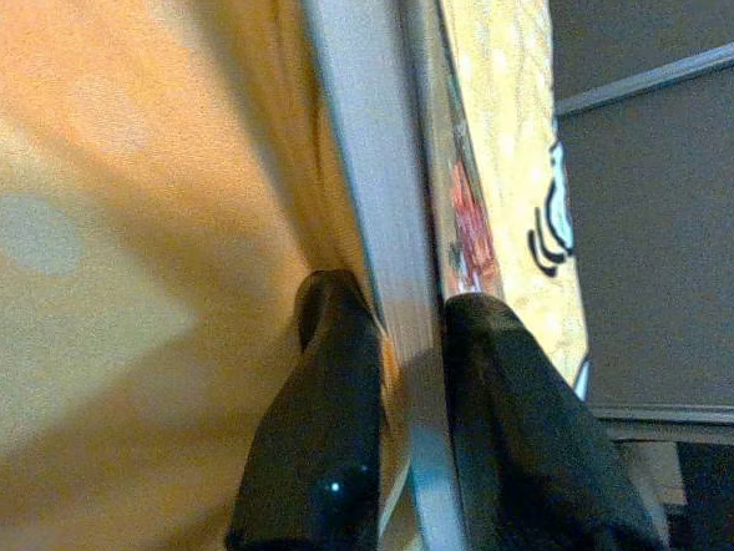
With the spot at (546, 398) set to zero depth, the spot at (415, 413) sits at 0.023 m.
The spot at (420, 468) sits 0.094 m from the camera.
Looking through the camera, the spot at (89, 140) is about 0.080 m away.
The image puts the spot at (278, 243) at a depth of 0.100 m.
The actual distance between the spot at (415, 405) and the spot at (420, 468) is close to 0.015 m.
Between the spot at (278, 243) and the spot at (89, 140), the distance is 0.037 m.
The 3D distance between the spot at (135, 374) and the spot at (546, 398) comes to 0.064 m.
